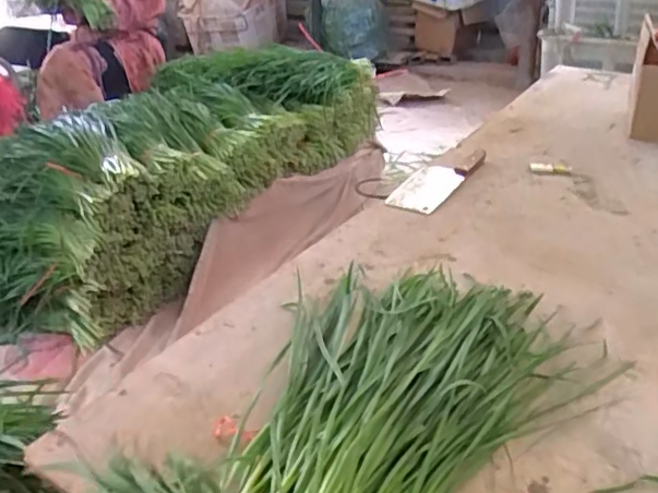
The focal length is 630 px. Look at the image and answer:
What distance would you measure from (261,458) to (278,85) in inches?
50.90

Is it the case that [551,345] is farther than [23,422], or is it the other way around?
[23,422]

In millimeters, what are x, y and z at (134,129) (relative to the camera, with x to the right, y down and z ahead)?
(-447, -270, 1431)

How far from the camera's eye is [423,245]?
3.111 ft

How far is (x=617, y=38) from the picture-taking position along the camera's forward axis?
8.088 feet

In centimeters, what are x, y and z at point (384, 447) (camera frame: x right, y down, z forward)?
(4.7, 17.1, 54.3)

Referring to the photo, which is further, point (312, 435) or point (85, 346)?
point (85, 346)

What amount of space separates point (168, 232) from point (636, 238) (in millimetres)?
942

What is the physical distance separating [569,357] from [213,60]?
1567 millimetres

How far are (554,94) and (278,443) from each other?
1.37 m

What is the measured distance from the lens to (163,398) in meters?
0.66

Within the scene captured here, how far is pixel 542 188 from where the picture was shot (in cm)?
112.3

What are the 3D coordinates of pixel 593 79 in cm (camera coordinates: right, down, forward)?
(72.3, -45.9, 170.4)

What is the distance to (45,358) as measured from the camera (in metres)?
1.34

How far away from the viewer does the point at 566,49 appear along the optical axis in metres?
2.56

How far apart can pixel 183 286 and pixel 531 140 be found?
87.1 centimetres

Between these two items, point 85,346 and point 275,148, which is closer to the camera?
point 85,346

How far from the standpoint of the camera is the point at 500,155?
1.26 metres

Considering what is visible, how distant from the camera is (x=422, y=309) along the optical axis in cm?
74.3

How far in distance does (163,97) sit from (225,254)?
0.48 m

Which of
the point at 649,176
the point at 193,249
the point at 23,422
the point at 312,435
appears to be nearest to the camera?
the point at 312,435

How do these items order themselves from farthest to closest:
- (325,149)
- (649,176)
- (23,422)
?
(325,149) > (649,176) > (23,422)

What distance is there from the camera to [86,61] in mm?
1977
